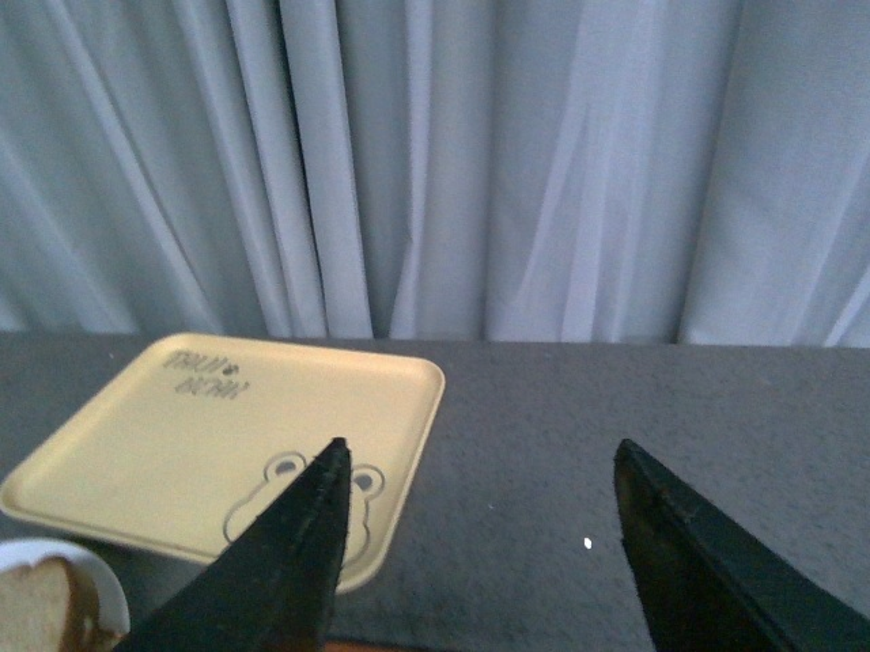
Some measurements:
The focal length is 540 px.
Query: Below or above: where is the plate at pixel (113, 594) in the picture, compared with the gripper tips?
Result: below
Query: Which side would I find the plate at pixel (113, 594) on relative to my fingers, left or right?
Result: left
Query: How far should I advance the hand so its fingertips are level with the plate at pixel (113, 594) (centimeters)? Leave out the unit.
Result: 12.7
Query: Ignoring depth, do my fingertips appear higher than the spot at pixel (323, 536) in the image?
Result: yes
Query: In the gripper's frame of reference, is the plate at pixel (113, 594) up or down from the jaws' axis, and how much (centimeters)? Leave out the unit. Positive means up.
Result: -23.4
